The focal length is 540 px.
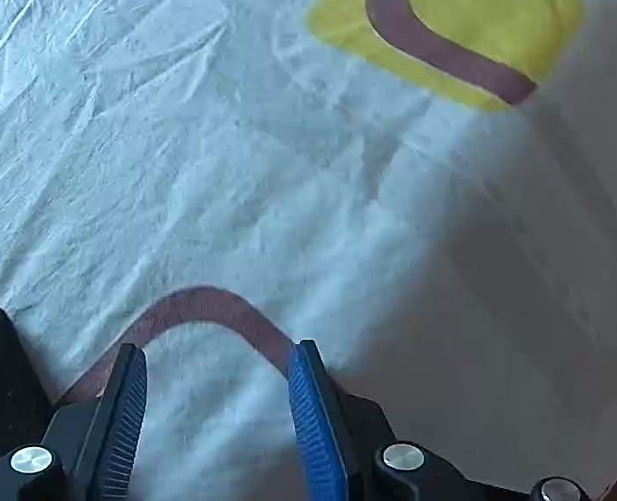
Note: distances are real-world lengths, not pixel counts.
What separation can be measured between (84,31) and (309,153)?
133mm

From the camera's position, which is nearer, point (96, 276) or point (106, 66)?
point (96, 276)

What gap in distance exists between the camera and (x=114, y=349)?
14.3 cm

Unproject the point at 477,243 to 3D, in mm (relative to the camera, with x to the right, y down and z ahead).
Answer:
(48, -2, 145)

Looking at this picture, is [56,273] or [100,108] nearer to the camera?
[56,273]

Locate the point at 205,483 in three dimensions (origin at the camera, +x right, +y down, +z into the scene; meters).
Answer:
(-0.024, 0.059, 0.124)

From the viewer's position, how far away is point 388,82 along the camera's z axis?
162 mm

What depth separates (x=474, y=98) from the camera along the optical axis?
0.517ft

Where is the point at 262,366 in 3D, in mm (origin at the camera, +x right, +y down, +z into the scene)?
(-11, 30, 134)

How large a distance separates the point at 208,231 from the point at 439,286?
67 mm

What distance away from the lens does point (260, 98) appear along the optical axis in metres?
0.168

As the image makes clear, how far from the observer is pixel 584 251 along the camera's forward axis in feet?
0.482

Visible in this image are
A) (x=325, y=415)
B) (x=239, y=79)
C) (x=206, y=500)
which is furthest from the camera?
(x=239, y=79)

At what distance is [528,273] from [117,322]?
11.9 centimetres

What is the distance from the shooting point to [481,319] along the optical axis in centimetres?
14.1

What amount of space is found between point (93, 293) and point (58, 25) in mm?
149

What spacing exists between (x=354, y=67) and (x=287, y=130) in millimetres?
33

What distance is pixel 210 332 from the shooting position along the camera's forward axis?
0.139 meters

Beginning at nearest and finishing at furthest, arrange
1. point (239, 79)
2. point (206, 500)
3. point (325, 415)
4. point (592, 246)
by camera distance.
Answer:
point (325, 415)
point (206, 500)
point (592, 246)
point (239, 79)

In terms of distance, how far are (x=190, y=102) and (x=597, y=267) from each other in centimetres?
14.3

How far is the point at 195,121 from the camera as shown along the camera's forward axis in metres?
0.170

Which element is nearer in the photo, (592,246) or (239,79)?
(592,246)

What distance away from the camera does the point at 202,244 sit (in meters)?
0.151
